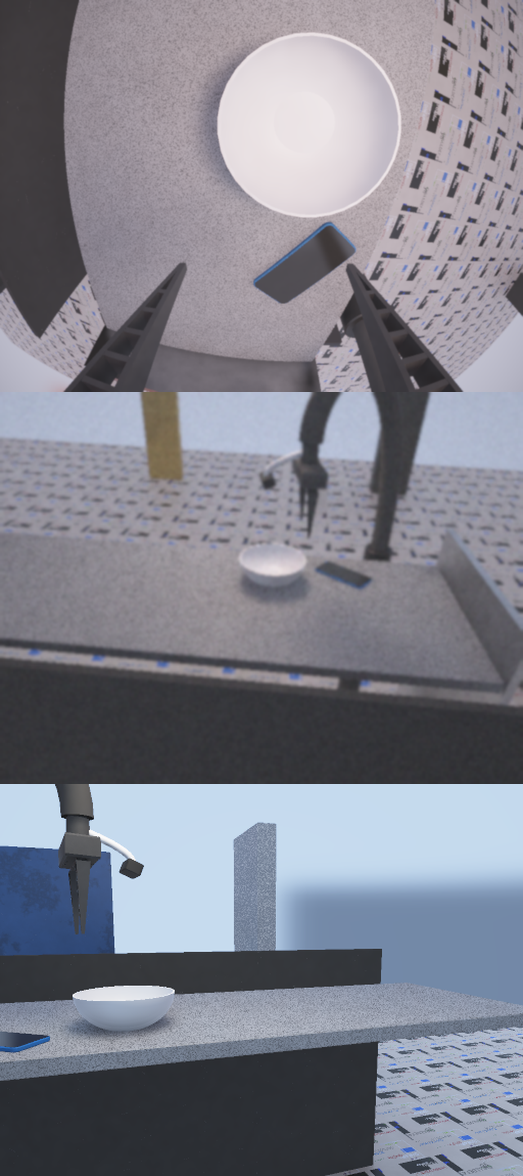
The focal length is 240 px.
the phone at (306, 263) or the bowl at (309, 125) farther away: phone
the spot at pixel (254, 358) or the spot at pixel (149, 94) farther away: spot at pixel (254, 358)
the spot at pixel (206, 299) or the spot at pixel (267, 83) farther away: spot at pixel (206, 299)
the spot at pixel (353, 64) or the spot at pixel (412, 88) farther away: spot at pixel (412, 88)
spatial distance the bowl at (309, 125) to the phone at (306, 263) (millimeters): 200
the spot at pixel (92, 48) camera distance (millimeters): 230
